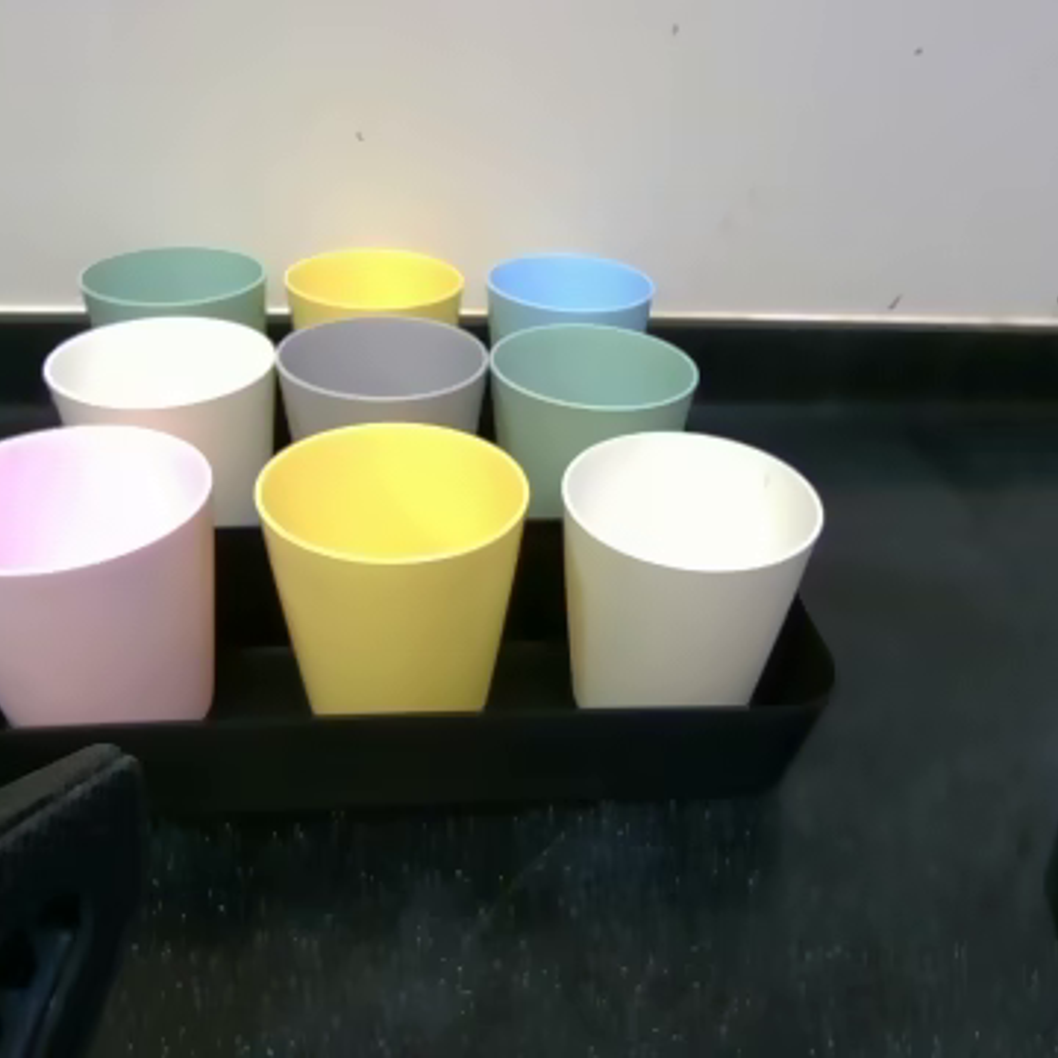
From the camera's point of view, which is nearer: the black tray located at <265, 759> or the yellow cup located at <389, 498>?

the black tray

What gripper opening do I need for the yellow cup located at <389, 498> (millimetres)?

about 63mm

